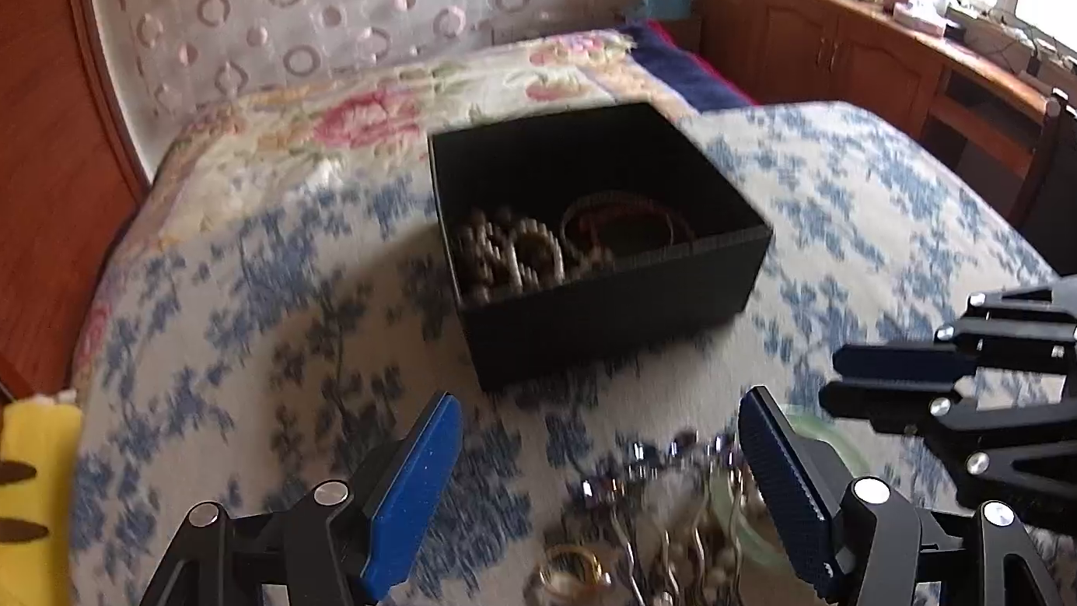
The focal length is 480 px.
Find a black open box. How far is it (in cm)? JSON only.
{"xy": [603, 311], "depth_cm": 17.9}
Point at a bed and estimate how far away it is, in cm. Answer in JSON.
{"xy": [386, 109], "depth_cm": 100.6}
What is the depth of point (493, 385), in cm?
18.9
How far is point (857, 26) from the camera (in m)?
1.152
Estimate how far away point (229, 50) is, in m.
1.339
